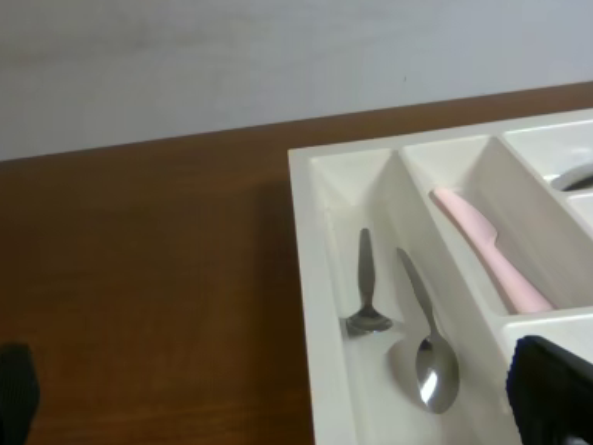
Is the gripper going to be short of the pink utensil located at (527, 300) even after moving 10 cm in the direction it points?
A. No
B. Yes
B.
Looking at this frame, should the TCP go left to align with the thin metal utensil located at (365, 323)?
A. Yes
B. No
B.
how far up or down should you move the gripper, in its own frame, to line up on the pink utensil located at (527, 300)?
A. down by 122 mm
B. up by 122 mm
A.
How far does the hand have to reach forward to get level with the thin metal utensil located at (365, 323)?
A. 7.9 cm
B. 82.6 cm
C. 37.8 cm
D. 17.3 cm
D.
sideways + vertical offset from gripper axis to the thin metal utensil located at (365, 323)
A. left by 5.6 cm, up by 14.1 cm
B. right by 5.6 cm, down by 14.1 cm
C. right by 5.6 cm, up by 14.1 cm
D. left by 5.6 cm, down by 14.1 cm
B.
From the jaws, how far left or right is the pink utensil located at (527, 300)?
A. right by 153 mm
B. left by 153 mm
A.
